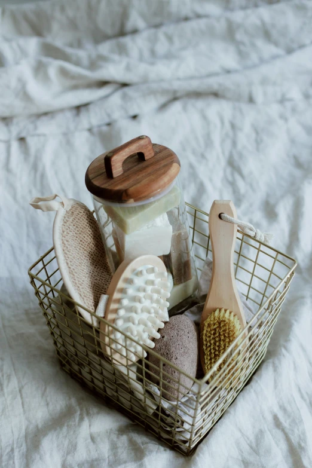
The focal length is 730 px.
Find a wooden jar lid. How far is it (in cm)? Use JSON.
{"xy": [132, 171], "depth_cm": 77.1}
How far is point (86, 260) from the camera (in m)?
0.809
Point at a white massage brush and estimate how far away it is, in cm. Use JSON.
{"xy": [135, 308], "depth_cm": 76.0}
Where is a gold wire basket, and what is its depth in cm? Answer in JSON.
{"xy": [136, 377], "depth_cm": 81.0}
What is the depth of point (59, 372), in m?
0.900
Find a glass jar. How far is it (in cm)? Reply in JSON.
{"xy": [144, 212], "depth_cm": 76.5}
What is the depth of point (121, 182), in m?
0.755
